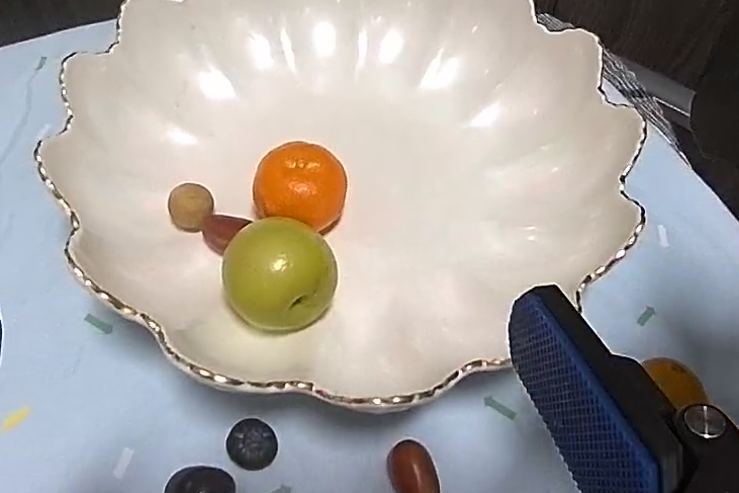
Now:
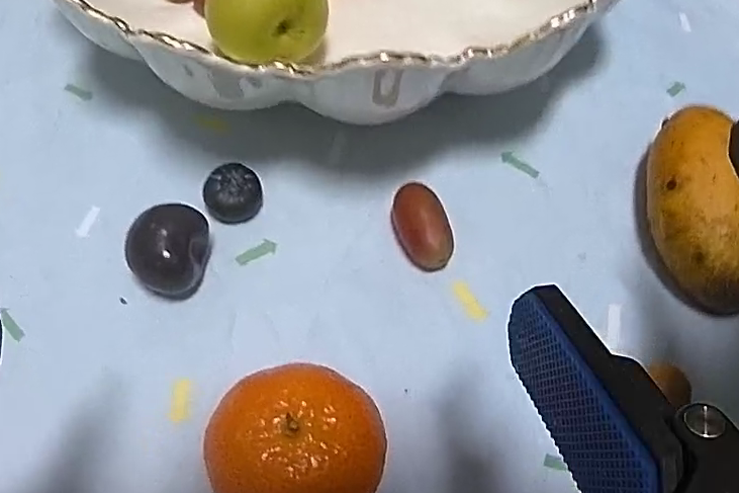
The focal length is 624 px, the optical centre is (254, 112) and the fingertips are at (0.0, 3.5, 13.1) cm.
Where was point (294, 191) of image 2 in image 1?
[305, 441]
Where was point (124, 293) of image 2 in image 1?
out of view
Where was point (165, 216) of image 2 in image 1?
[198, 478]
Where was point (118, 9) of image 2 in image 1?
[135, 257]
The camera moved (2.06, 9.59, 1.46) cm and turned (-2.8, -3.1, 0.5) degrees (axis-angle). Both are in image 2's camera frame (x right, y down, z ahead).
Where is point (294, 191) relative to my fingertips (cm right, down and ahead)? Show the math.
Match in image 1: (305, 441)
Lens distortion: too large to triangulate
Estimated depth ≈ 22.3 cm
Right of the camera = (x - centre x) · depth / focal length = (294 - 254) · 22.3 / 624 = 1.4 cm
Down from the camera = (y - centre y) · depth / focal length = (191 - 112) · 22.3 / 624 = 2.8 cm
From the fingertips = (right, down, depth) - fingertips = (1.4, 2.8, 22.3) - (0.0, 3.5, 13.1) = (1.4, -0.7, 9.2) cm
Between the fingers? no
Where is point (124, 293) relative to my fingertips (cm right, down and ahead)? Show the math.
Match in image 1: out of view, so can't triangulate
Estimated depth ≈ 20.1 cm
Right of the camera ≈ -4.4 cm
Down from the camera ≈ 6.1 cm
From the fingertips = (right, down, depth) - fingertips = (-4.4, 6.1, 20.1) - (0.0, 3.5, 13.1) = (-4.4, 2.6, 7.0) cm
Between the fingers? no
